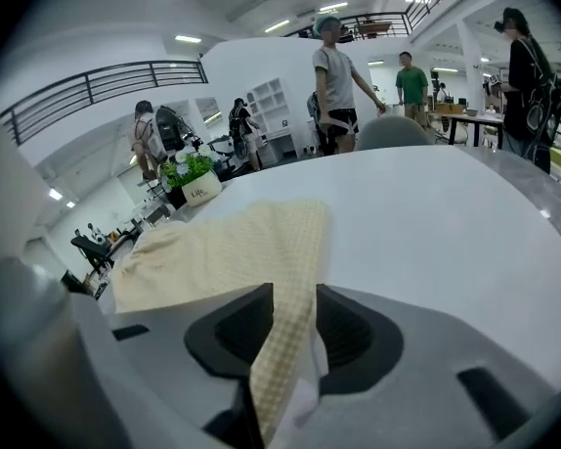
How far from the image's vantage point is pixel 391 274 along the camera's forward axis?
109 millimetres

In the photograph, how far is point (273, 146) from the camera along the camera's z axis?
10.969 ft

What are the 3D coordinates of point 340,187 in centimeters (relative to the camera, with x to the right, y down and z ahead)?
(11.0, -6.8, 25.2)

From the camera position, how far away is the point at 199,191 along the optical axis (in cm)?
43.4

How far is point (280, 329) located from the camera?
112 millimetres

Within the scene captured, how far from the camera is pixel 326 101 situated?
3.168 ft

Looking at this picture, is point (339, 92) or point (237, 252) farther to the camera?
point (339, 92)

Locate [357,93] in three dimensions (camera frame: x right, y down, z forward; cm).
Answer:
(156.5, -273.4, 215.9)

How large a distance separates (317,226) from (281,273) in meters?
0.079

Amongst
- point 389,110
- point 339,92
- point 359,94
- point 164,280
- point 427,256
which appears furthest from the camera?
point 389,110

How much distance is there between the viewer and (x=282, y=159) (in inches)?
136.80

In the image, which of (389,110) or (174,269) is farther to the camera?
(389,110)

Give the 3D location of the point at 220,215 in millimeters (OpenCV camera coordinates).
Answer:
(-140, -19, 334)

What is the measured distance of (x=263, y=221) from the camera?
23.7cm

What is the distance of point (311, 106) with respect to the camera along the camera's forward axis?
2006 mm

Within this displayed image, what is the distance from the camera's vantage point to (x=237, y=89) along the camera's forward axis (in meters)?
2.871

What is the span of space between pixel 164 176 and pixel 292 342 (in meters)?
0.512

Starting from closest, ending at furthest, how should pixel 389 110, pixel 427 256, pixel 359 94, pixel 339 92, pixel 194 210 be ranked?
pixel 427 256 → pixel 194 210 → pixel 339 92 → pixel 359 94 → pixel 389 110

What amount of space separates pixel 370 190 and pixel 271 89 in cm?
389.1

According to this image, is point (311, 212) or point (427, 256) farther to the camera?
point (311, 212)

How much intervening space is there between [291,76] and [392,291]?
157.23 inches

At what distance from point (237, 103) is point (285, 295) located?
326.3 cm

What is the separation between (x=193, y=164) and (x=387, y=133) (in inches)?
28.70
